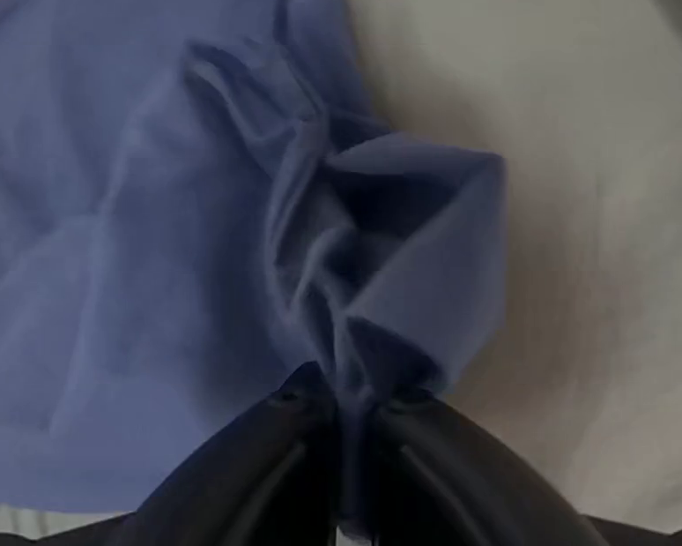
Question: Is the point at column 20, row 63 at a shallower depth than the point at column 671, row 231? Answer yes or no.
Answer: No

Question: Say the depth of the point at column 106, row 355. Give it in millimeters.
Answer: Approx. 184mm

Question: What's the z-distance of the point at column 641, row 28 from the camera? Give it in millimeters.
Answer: Approx. 114mm

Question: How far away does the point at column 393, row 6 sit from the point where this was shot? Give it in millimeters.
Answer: Approx. 150mm

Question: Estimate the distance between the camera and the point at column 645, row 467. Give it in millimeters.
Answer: Approx. 104mm

